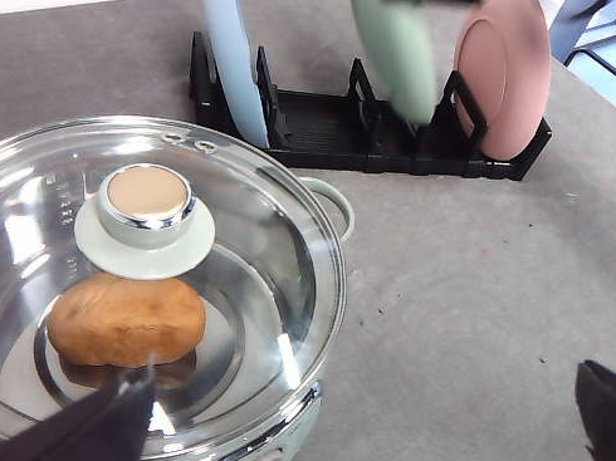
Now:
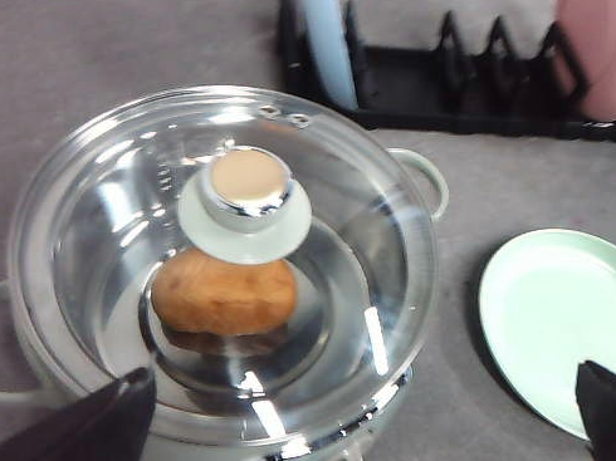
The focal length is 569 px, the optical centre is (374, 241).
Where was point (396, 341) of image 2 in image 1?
[306, 353]
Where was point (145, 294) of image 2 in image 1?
[42, 328]
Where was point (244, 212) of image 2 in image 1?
[144, 225]
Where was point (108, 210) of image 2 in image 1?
[6, 240]
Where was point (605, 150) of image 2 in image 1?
[505, 186]
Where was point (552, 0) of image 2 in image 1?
[453, 53]
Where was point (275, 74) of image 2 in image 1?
[188, 116]
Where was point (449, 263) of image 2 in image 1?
[362, 292]
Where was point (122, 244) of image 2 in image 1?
[22, 275]
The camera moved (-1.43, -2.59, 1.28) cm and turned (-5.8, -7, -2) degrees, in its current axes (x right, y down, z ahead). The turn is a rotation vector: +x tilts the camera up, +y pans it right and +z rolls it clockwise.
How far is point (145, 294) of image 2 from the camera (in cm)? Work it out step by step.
In image 1: (42, 328)
Lens distortion: small
With the camera's turn undone = (42, 328) rotated by (5.8, 7, 2) degrees = (130, 257)
Disparity in y = 257 - 294 = -37 px
Pixels from centre = 257 - 241 = 16 px
Depth = (focal length × move down - pixels from centre × move ahead) / disparity = (569 × (-2.59) - 16 × 1.28) / (-37) = (-1473.71 - 20.48) / (-37) = -1494.19 / (-37) = 40.4 cm
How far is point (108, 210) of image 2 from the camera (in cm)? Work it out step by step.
In image 1: (6, 240)
Lens distortion: small
With the camera's turn undone = (6, 240) rotated by (5.8, 7, 2) degrees = (97, 173)
Disparity in y = 173 - 210 = -37 px
Pixels from centre = 173 - 241 = -68 px
Depth = (focal length × move down - pixels from centre × move ahead) / disparity = (569 × (-2.59) - (-68) × 1.28) / (-37) = (-1473.71 - (-87.04)) / (-37) = -1386.67 / (-37) = 37.5 cm
